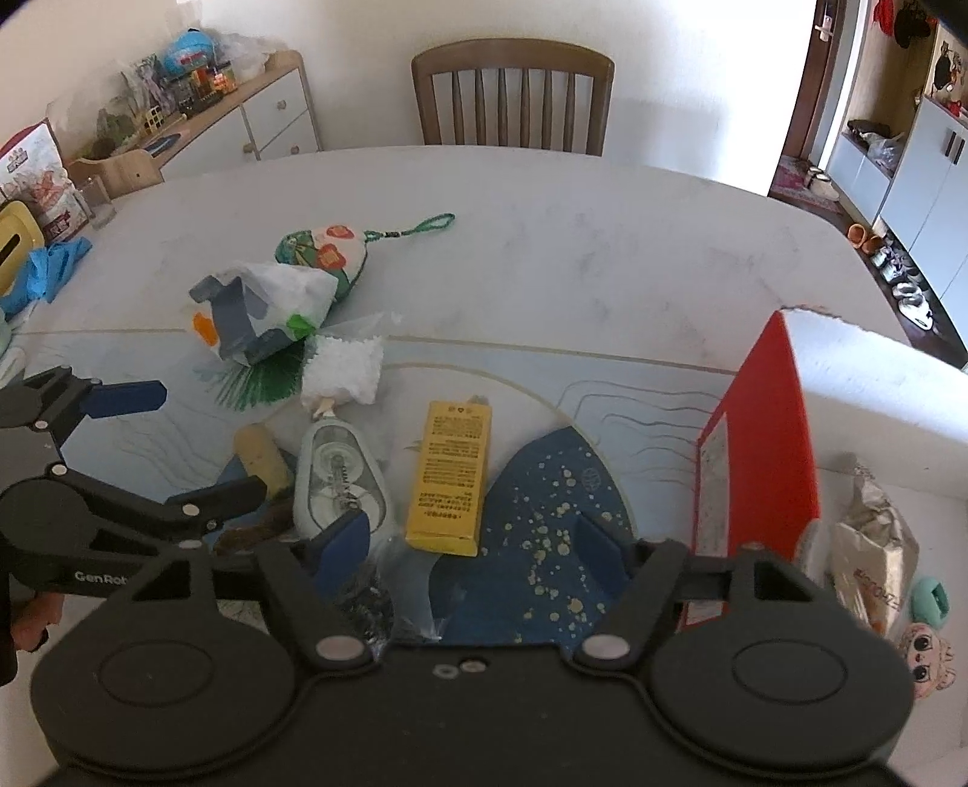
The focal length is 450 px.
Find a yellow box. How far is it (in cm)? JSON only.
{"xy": [451, 476], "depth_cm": 20.5}
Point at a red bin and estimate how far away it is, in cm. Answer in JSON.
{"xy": [762, 459], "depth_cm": 14.9}
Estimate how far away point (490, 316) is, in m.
0.301
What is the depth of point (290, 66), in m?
0.813
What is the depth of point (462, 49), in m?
0.754
